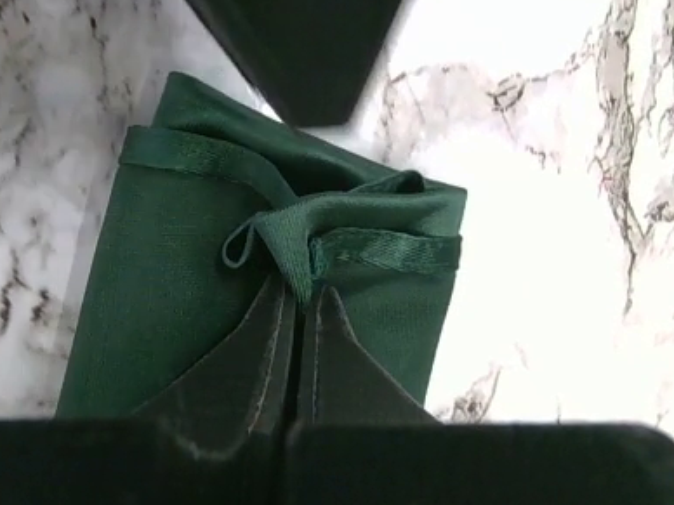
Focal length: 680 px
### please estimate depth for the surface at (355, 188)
155 millimetres

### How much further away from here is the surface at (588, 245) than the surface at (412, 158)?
27 millimetres

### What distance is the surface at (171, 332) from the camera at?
145 millimetres

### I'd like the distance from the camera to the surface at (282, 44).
92 millimetres

